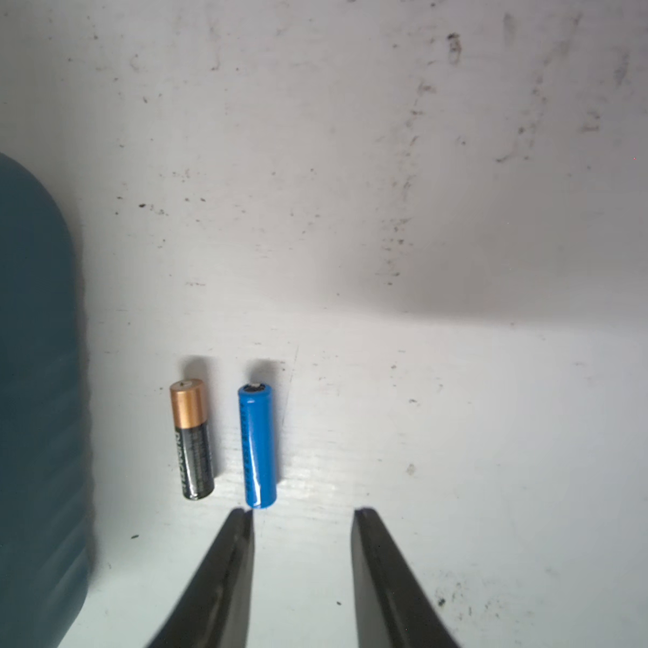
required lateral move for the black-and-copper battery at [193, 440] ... left
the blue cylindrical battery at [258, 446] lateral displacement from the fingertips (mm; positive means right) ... -15
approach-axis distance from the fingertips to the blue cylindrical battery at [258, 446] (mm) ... 49
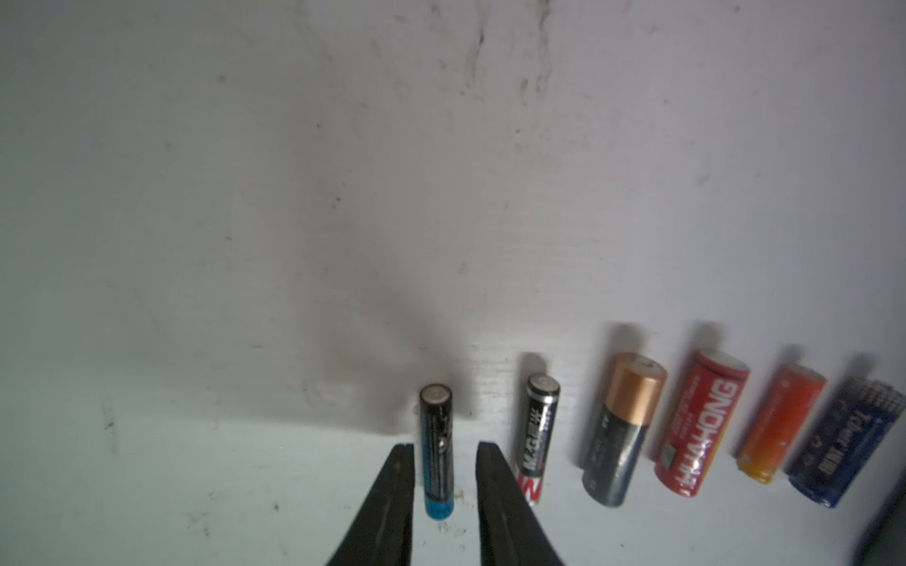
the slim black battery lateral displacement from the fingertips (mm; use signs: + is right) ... -4
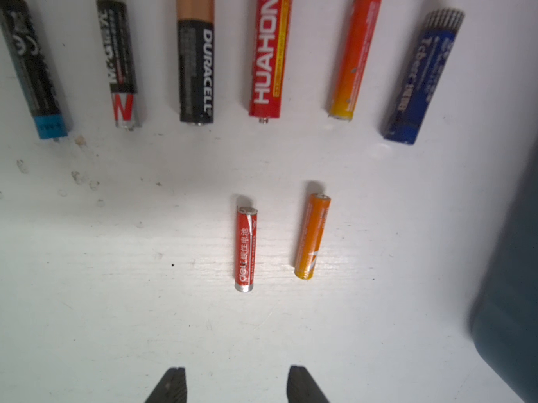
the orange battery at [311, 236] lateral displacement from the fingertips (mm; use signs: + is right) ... +36
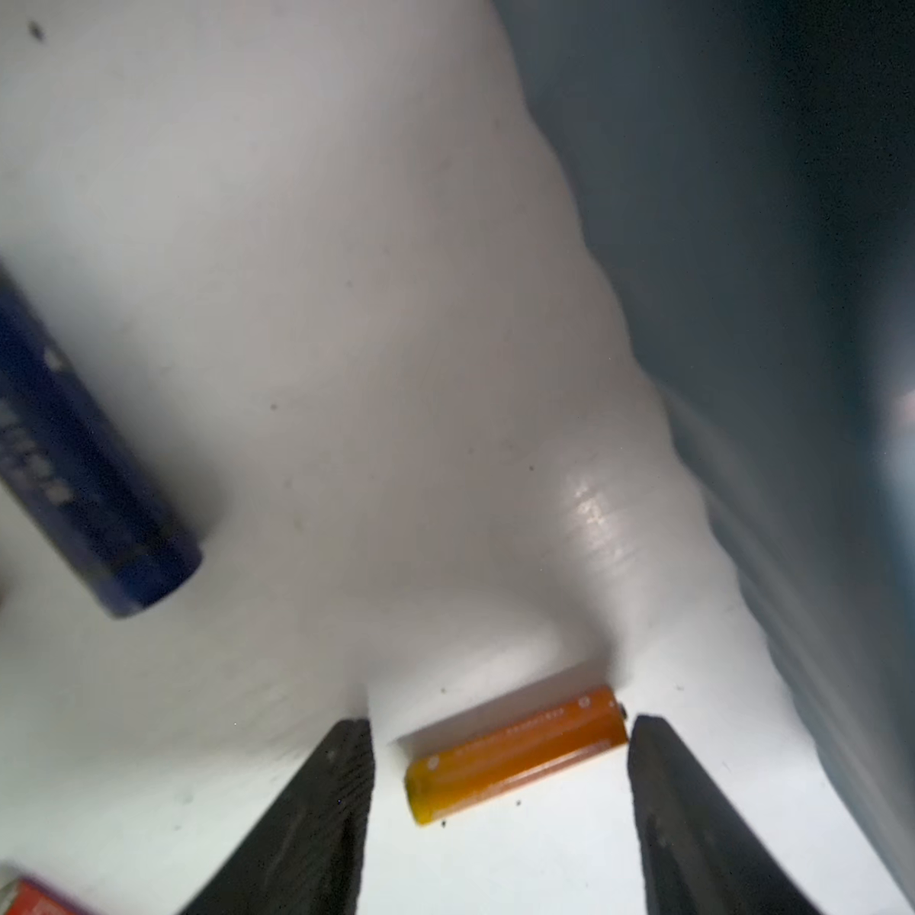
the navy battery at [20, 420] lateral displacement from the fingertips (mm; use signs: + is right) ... -57
